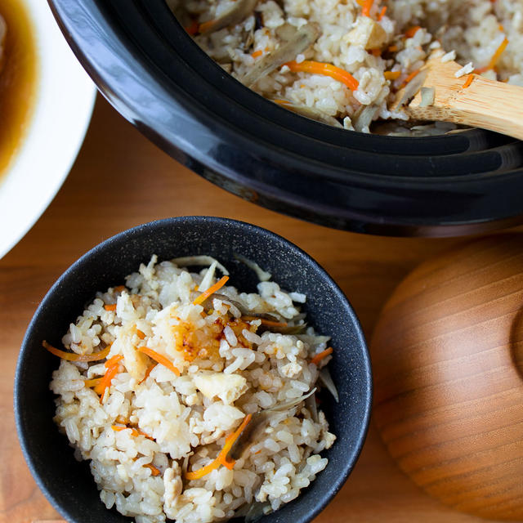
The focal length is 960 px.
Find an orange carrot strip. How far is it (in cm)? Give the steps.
Position in the image: (324, 71)
Edge pixels: (288, 62), (357, 81)
Apparent size = √((357 - 288)² + (81 - 62)²) = 72 px
True size ≈ 2.7 cm
Distance from the camera = focal length · true size / apparent size = 960 · 2.7 / 72 = 36.0 cm
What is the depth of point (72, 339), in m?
0.338
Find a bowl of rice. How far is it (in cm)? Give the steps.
Position in the image: (194, 378)
Edge pixels: (15, 393), (368, 366)
Apparent size = √((368 - 15)² + (393 - 366)²) = 354 px
True size ≈ 12.3 cm
Distance from the camera = focal length · true size / apparent size = 960 · 12.3 / 354 = 33.4 cm
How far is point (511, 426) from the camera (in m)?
0.326
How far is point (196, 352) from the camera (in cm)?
32.0
